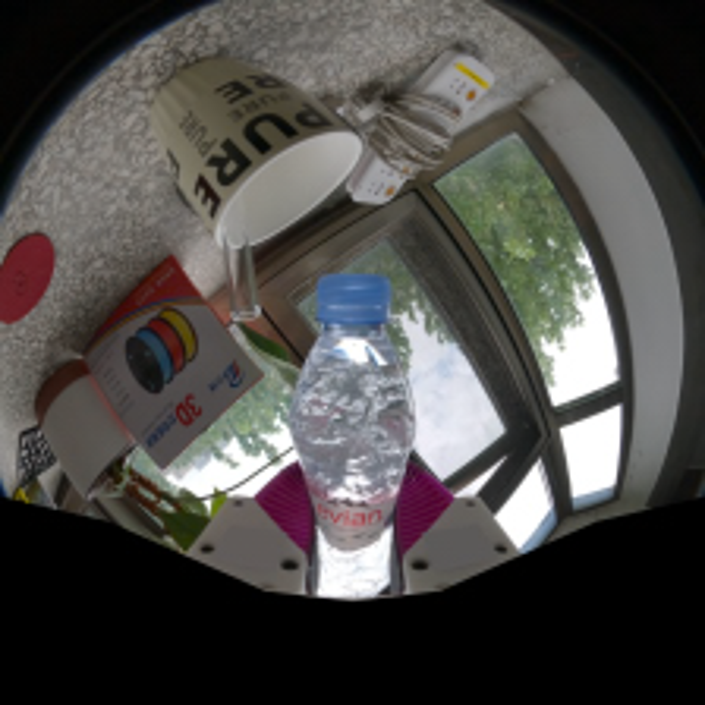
The distance from the camera to pixel (366,262) is 0.728m.
As far as I can tell, pixel (272,140) is 0.077m from the camera.
The camera is separated from pixel (284,209) by 0.146m.
The camera sees pixel (464,350) at a depth of 0.832m.
Relative to the camera, pixel (228,435) sits at a depth of 0.640m.
In the real scene, pixel (228,435) and pixel (366,262) are separated by 0.593m, point to point.
